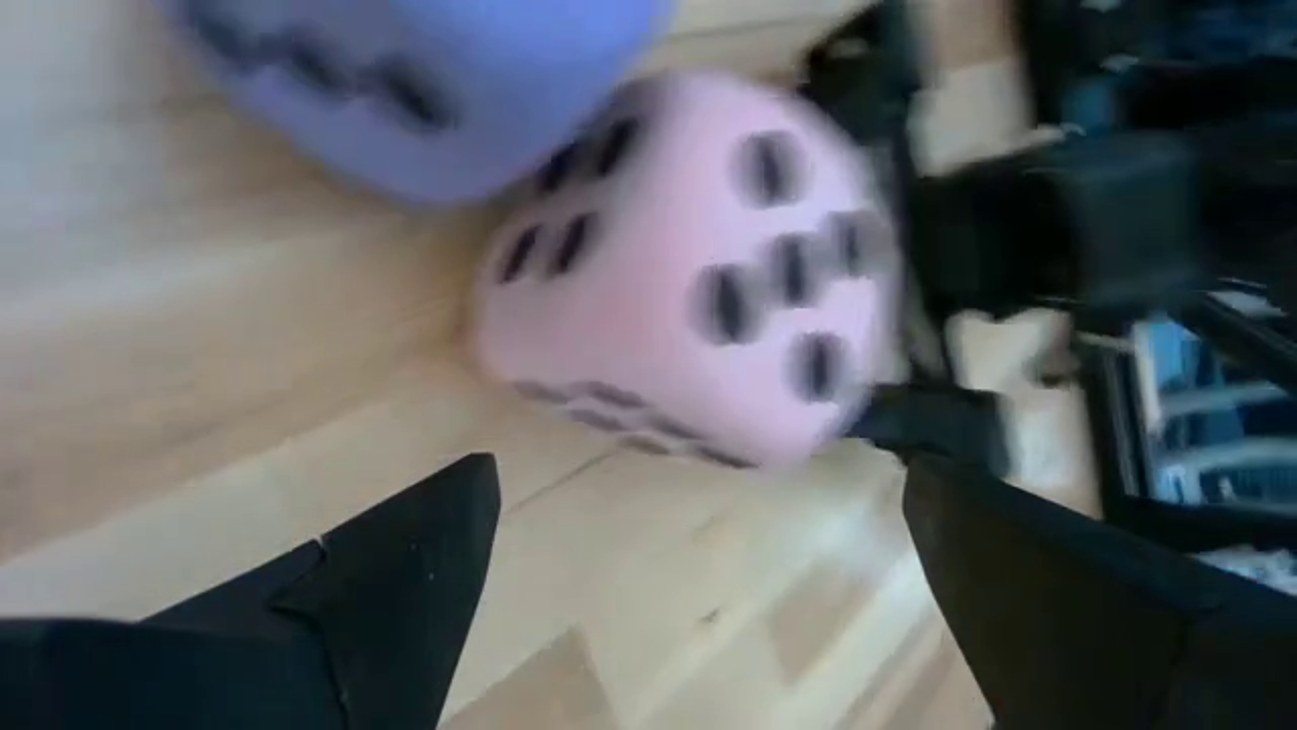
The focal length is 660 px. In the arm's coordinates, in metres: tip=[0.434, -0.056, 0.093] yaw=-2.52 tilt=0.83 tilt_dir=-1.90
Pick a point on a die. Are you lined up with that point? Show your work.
Die: at (692, 276)
Going straight down, the gripper lands at: (453, 464)
Gap right in the picture ≈ 0.015 m
Gap up in the picture ≈ 0.041 m
Picture right, in the arm's axes = (cos(yaw), sin(yaw)) = (cos(-2.52), sin(-2.52)) = (-0.813, -0.582)
Picture up, in the arm's axes = (-sin(yaw), cos(yaw)) = (0.582, -0.813)
Move = gap right × picture right + gap up × picture up = 0.015 × (-0.813, -0.582) + 0.041 × (0.582, -0.813) = (0.012, -0.042) m
Goal = tip + move = (0.434, -0.056) + (0.012, -0.042) = (0.446, -0.098) m
Distance to move = √(0.012² + (-0.042)²) = 0.044 m
Lined up (within 0.02 m)? 0.044 ≥ 0.02, so no
